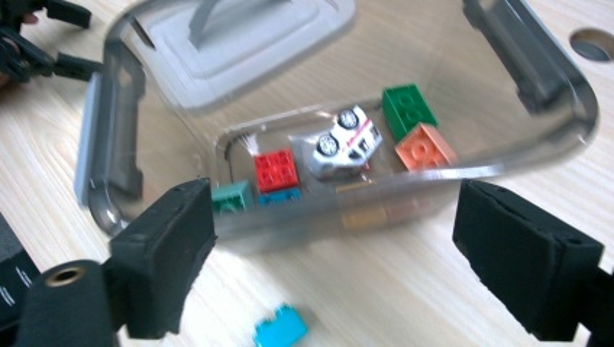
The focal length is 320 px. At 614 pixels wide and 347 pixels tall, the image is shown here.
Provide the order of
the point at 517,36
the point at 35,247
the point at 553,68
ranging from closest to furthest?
the point at 553,68, the point at 517,36, the point at 35,247

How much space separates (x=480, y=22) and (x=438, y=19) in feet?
0.12

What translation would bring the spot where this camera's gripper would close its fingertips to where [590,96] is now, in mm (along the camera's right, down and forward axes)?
(123, -42, 33)

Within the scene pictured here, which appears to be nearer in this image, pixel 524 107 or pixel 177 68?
pixel 524 107

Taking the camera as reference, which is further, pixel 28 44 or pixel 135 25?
pixel 28 44

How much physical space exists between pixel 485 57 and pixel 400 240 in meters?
0.14

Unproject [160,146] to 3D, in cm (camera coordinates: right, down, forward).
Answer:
(-9.9, -1.8, 21.3)

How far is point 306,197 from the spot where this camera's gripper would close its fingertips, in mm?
21

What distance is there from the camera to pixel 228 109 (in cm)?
31.8

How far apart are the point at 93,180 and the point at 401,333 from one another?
214 mm

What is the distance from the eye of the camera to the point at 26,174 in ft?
0.98

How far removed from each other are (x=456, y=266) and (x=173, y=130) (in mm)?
245

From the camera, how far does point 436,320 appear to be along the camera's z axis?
225mm

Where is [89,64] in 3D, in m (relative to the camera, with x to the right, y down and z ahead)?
(-0.225, -0.113, 0.324)

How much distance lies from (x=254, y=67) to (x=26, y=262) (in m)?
0.32

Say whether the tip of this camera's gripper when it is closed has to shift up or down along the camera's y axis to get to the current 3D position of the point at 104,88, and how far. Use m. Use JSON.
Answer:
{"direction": "up", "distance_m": 0.052}

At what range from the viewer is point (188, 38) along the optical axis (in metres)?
0.35

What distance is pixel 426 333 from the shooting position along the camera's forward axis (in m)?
0.22

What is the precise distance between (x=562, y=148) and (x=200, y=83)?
0.30m

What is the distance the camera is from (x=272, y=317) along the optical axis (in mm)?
232

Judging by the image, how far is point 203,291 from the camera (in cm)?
24.3

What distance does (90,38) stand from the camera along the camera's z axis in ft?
1.24

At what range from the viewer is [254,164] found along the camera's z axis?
0.947 feet

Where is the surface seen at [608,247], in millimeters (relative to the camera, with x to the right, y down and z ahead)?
(230, 57, 238)

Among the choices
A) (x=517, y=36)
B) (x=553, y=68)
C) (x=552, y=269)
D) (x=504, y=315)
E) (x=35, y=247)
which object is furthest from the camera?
(x=35, y=247)

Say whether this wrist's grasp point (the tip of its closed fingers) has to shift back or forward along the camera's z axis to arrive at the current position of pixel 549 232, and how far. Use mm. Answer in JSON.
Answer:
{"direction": "back", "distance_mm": 46}

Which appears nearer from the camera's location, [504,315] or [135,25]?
[135,25]
